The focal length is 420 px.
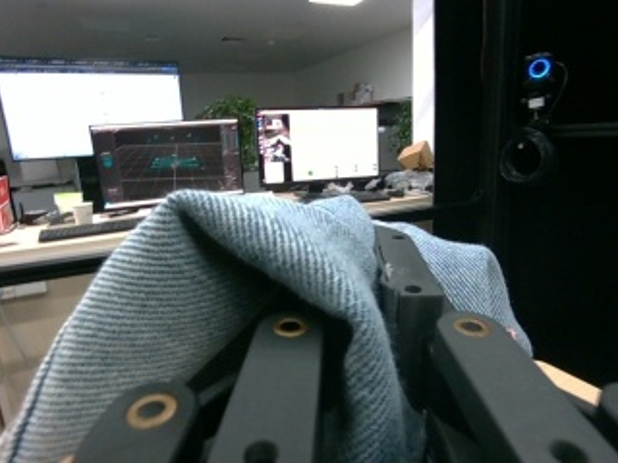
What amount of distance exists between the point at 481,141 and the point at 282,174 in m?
0.926

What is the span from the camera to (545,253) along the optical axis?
51.76 inches

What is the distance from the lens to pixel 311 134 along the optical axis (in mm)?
1970

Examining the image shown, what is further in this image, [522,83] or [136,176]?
[136,176]

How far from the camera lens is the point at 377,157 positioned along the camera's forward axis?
2.065 meters

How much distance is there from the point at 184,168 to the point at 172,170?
50 mm

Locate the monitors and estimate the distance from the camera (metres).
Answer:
[317, 147], 1.990 metres

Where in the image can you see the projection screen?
(85, 107)

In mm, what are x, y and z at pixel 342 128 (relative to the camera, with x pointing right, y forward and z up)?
(162, 1994, 492)

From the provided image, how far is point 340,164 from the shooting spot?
2.037m

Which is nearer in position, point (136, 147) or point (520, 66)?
point (520, 66)

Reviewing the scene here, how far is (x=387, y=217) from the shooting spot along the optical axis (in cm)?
139.6

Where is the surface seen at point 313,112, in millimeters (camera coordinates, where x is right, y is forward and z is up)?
(24, 1946, 551)

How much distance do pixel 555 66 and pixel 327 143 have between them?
1022 mm

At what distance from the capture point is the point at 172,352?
83 millimetres

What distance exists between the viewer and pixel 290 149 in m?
1.967

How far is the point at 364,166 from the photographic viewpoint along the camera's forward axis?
2064 mm

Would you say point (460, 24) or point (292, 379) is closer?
point (292, 379)

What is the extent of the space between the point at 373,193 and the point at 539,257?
835mm
